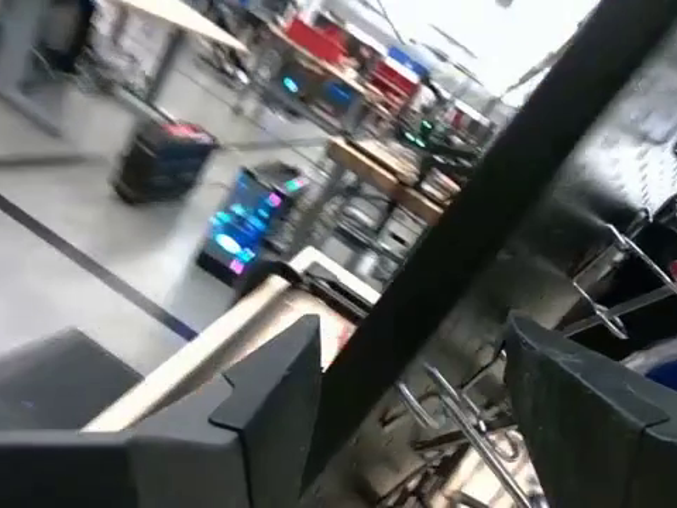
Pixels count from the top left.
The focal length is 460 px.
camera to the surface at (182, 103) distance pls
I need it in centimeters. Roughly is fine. 365
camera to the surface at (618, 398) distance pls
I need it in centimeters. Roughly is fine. 6
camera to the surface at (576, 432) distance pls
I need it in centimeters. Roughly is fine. 7
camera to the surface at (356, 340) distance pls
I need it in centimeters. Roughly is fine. 13
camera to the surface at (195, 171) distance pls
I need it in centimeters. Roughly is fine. 239
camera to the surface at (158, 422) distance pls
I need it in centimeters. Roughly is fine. 6
